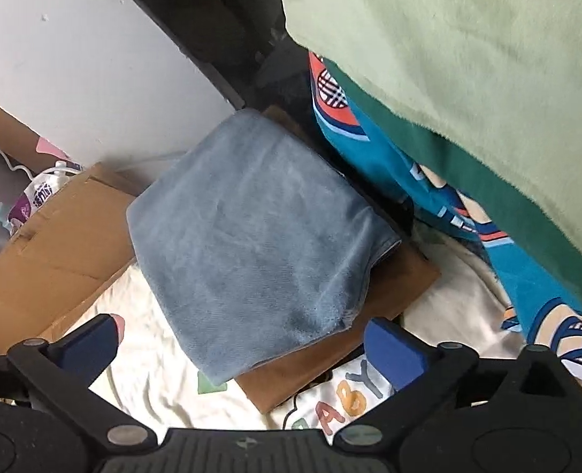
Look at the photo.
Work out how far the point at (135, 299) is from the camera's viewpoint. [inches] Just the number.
26.3
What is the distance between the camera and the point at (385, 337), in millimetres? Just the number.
121
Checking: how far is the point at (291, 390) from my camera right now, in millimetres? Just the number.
449
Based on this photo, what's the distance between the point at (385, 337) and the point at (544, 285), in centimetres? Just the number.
26.7
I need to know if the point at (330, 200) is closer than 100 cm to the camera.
Yes.
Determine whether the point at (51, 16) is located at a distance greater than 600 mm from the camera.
No.
